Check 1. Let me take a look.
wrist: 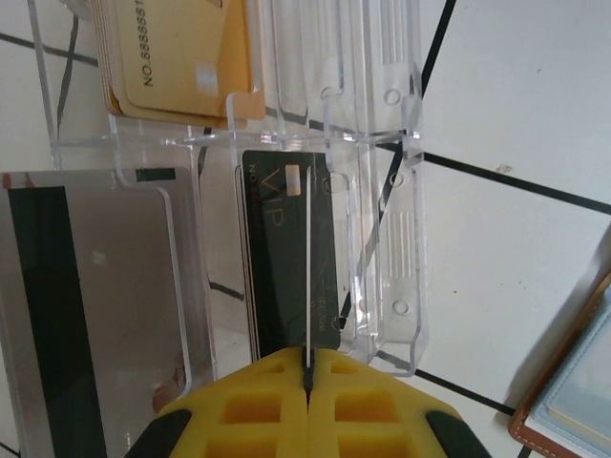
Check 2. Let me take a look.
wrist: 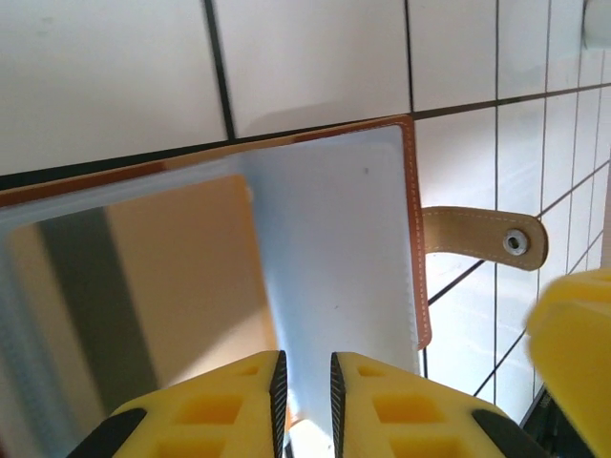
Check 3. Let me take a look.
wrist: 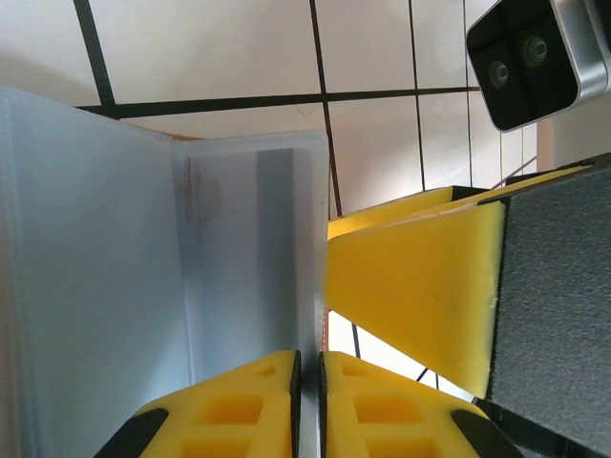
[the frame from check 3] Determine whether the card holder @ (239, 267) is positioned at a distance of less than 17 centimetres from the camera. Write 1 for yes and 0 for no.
1
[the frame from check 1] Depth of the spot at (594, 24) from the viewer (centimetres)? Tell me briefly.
Looks like 14.4 centimetres.
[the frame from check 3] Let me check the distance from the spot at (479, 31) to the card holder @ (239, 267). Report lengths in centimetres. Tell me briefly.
Roughly 12.1 centimetres.
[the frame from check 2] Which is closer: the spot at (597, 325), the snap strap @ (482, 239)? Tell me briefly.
It's the spot at (597, 325).
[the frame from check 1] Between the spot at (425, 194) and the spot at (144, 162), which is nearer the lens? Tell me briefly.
Closer: the spot at (144, 162)
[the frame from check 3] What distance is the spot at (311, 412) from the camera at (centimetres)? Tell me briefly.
About 9.0 centimetres.
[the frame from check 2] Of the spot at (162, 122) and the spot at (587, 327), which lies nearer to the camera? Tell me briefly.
The spot at (587, 327), it seems.
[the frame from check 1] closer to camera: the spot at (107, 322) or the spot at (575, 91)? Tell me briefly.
It's the spot at (107, 322).
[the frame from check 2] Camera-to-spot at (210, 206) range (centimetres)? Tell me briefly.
Close to 9.6 centimetres.
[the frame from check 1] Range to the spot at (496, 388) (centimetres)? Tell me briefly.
Maybe 17.5 centimetres.
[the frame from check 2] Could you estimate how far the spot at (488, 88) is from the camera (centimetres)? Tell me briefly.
Somewhere near 22.8 centimetres.
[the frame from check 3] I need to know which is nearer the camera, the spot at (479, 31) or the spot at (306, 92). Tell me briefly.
The spot at (479, 31) is closer to the camera.
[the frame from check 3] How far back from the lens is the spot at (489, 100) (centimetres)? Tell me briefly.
The camera is 14.4 centimetres from the spot at (489, 100).
